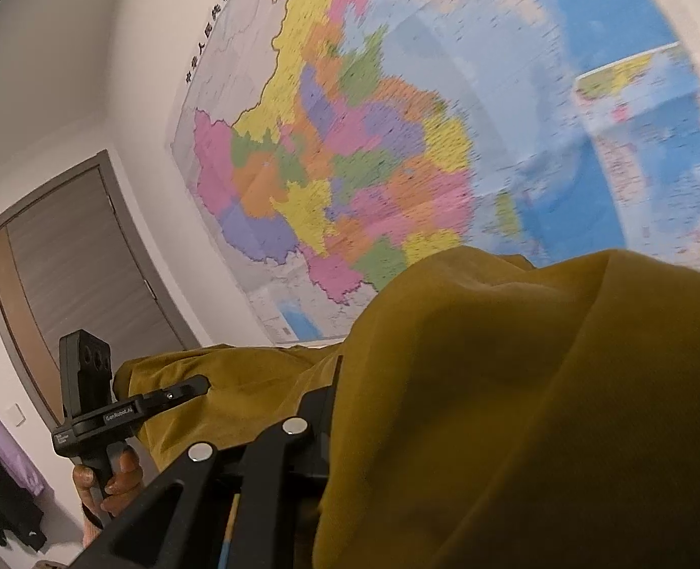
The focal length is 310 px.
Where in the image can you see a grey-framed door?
[74,268]

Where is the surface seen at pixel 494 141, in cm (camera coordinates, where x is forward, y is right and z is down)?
(23.5, 12.6, -12.9)

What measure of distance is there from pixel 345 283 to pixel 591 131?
377 millimetres

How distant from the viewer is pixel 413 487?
6.1 centimetres

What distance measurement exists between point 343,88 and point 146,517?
38.6 cm

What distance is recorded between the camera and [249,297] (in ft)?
2.357

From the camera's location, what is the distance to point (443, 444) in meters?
0.065

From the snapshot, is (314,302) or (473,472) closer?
(473,472)

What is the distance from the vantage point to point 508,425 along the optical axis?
0.203 feet

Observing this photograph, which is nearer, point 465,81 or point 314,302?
point 465,81

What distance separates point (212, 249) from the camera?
0.743m

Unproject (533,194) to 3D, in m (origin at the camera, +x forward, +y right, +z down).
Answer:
(0.228, 0.158, -0.080)

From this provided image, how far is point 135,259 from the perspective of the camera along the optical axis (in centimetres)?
121.7

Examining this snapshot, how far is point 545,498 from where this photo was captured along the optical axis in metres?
0.043

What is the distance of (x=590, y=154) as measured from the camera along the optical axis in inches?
6.96

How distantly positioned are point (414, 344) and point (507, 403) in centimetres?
2.8

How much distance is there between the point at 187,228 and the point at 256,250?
364 millimetres

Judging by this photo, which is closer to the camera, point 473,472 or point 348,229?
point 473,472
